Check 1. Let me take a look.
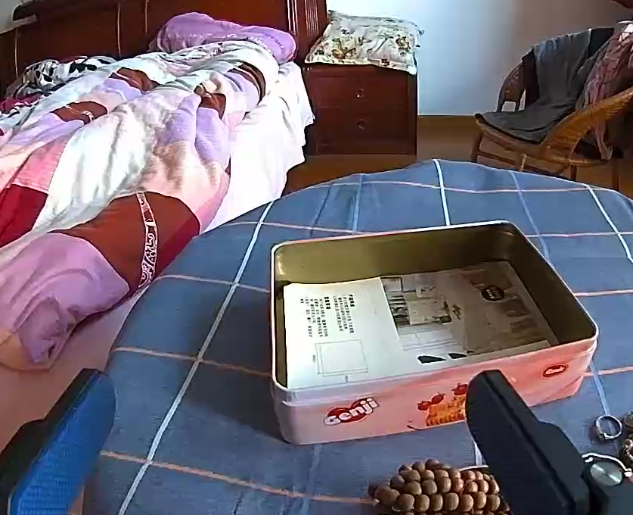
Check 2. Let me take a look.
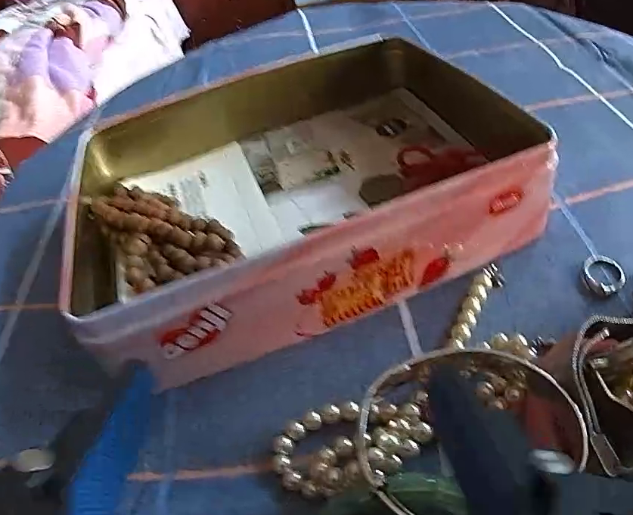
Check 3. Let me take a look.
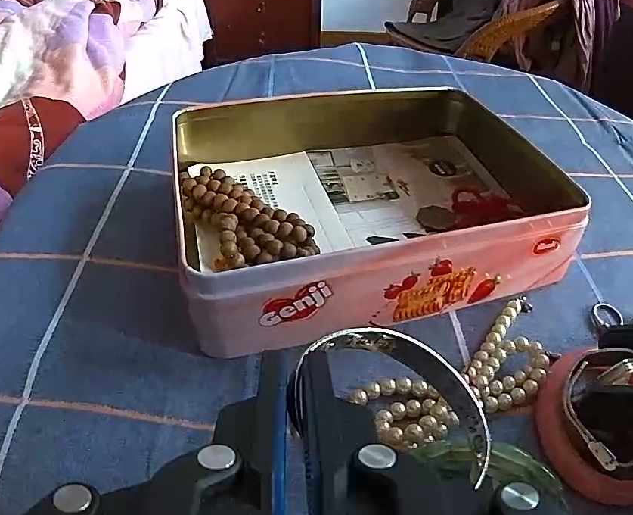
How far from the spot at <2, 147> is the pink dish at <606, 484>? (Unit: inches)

The vector from the pink dish at <606, 484> to the spot at <2, 147> has a length of 23.5 inches.

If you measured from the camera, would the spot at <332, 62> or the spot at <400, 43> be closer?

Of the spot at <332, 62> and the spot at <400, 43>, the lower depth value goes to the spot at <332, 62>.

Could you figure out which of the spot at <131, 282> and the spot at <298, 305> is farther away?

Comparing the spot at <131, 282> with the spot at <298, 305>, the object at greater depth is the spot at <131, 282>.

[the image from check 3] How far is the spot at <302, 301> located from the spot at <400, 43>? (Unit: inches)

In the real scene, the spot at <302, 301> and the spot at <400, 43> are separated by 46.8 inches, point to point.

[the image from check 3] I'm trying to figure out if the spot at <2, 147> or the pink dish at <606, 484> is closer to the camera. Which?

Of the spot at <2, 147> and the pink dish at <606, 484>, nearest the camera position is the pink dish at <606, 484>.

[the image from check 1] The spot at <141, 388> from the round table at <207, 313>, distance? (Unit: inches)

The Euclidean distance from the spot at <141, 388> to the round table at <207, 313> measures 3.4 inches.

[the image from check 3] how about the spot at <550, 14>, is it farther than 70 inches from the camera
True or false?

False

